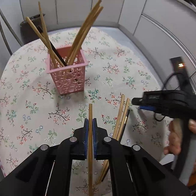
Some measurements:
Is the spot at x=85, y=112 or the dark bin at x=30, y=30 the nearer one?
the spot at x=85, y=112
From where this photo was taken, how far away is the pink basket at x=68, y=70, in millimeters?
166mm
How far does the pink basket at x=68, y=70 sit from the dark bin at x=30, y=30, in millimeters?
910mm
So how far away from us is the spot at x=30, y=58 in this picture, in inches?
10.6in
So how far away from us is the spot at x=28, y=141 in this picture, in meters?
0.166m
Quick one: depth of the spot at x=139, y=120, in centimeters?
23.8cm
